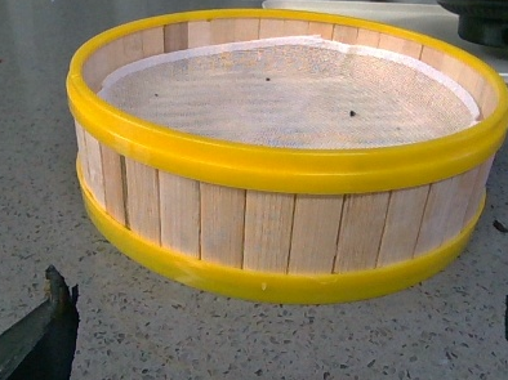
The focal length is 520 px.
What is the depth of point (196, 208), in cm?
19.3
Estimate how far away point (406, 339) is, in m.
0.194
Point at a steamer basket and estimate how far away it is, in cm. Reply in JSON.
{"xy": [262, 223], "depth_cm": 19.0}
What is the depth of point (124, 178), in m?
0.206
